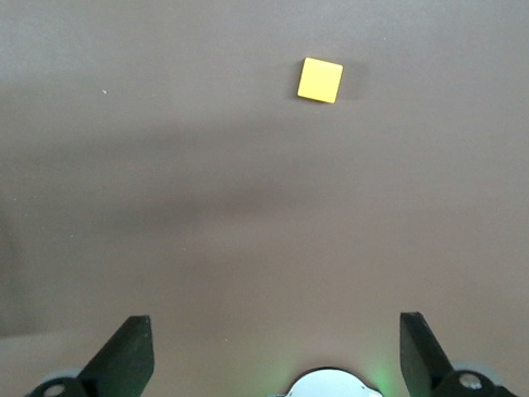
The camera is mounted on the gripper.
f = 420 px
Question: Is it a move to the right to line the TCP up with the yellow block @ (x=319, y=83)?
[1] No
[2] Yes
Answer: 2

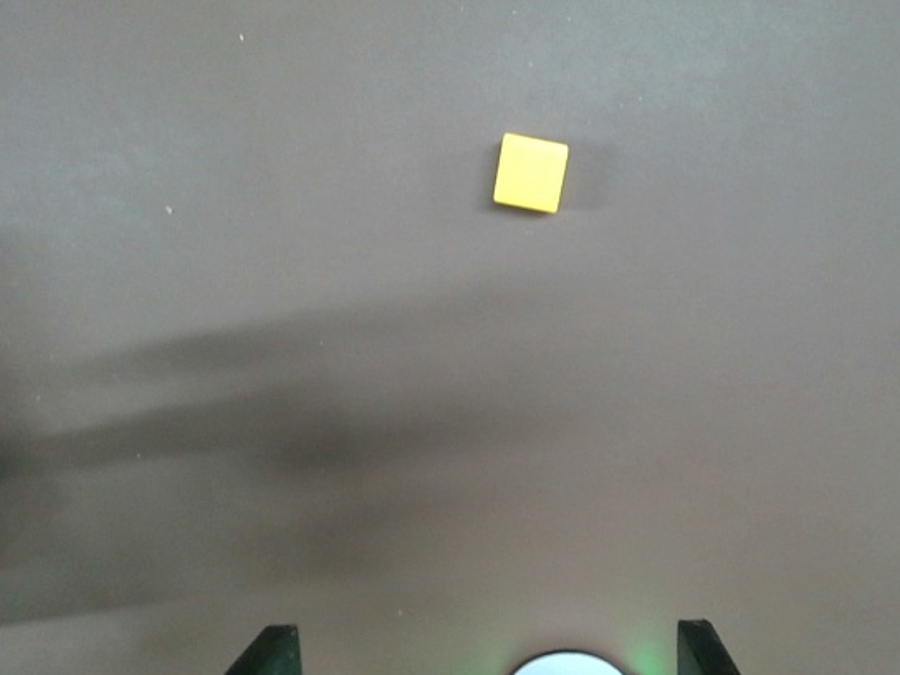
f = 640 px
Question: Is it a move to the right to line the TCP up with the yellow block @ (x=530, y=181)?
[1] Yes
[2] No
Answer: 1

